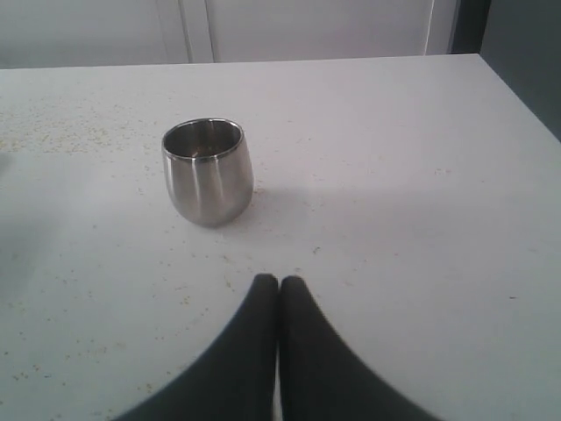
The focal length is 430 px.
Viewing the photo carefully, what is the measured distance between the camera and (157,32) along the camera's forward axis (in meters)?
0.825

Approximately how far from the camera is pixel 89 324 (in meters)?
0.315

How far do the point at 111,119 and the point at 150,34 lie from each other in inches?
12.80

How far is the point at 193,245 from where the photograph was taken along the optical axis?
0.375 m

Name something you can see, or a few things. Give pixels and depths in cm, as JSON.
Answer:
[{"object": "cup", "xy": [208, 175], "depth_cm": 35.3}]

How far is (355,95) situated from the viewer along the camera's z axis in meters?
0.591

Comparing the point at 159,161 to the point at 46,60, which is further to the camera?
the point at 46,60

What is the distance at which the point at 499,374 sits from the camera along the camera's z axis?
266mm

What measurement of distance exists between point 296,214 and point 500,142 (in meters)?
0.247

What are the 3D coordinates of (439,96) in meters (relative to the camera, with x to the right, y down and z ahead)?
(0.210, -0.124, 0.570)

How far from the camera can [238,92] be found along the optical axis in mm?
623

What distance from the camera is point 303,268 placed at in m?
0.346

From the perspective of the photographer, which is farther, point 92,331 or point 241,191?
point 241,191

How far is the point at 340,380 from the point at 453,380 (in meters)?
0.233

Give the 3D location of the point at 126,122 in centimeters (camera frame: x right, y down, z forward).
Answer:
(-20.0, -9.0, 56.9)

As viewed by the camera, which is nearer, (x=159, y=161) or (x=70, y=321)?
(x=70, y=321)

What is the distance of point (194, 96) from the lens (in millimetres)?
622

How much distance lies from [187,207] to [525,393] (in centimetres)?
27.4
